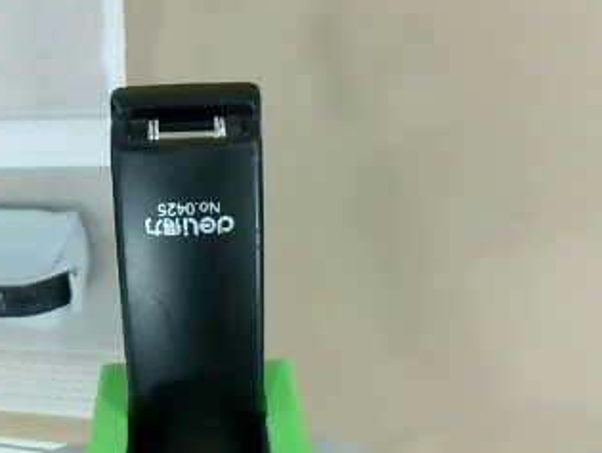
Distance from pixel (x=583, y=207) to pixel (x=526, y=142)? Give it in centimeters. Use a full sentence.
Pixel (x=526, y=142) and pixel (x=583, y=207) sit about 7.8cm from each other.
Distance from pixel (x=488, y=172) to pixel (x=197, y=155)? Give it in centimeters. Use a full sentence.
Pixel (x=197, y=155) and pixel (x=488, y=172) sit about 44.8cm from each other.
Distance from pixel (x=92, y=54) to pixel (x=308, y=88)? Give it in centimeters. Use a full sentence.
Pixel (x=308, y=88) and pixel (x=92, y=54) sit about 16.2cm from each other.
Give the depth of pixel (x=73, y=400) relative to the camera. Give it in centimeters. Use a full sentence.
Pixel (x=73, y=400) has a depth from the camera of 52.4cm.
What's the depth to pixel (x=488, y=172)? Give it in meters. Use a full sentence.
Pixel (x=488, y=172) lies at roughly 0.529m from the camera.
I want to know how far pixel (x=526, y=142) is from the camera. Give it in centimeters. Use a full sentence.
Seen from the camera, pixel (x=526, y=142) lies at a depth of 52.1cm.
